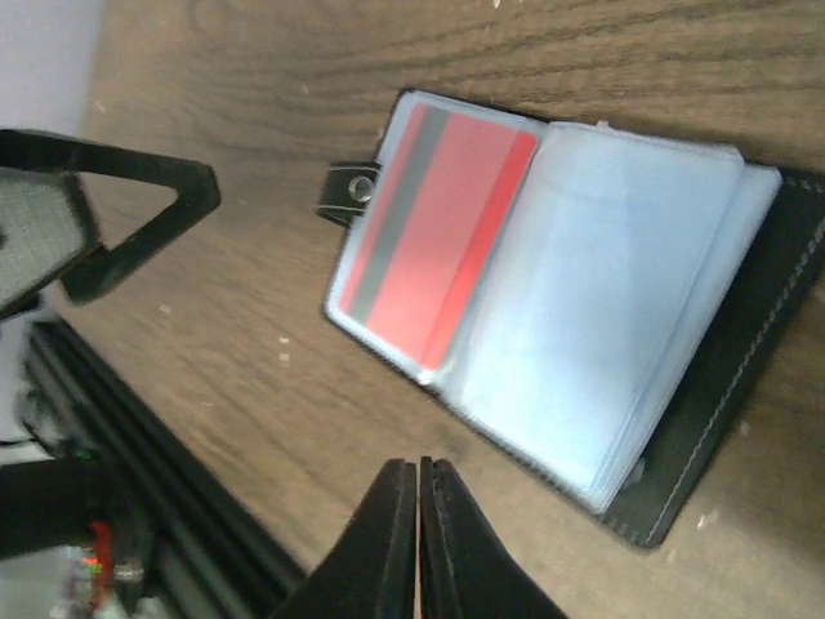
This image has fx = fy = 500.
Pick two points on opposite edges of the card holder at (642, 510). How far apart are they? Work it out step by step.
True size: about 9.9 cm
Edge pixels: (475, 428), (643, 137)
Size in pixels = sqrt((643 - 475)^2 + (428 - 137)^2) = 336 px
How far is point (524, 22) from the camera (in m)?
0.176
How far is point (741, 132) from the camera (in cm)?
13.0
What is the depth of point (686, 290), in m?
0.124
